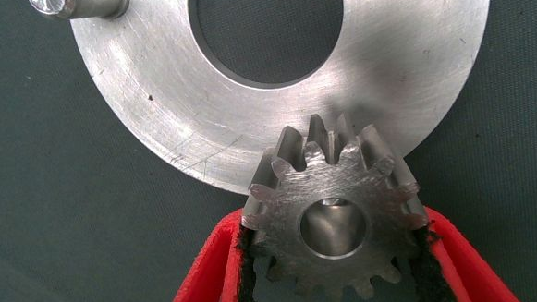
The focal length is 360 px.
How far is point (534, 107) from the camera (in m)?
0.12
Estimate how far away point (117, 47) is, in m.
0.12
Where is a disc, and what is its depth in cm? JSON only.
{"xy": [415, 17], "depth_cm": 10.8}
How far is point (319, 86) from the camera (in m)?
0.12
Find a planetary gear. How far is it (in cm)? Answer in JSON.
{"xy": [334, 214], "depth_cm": 8.3}
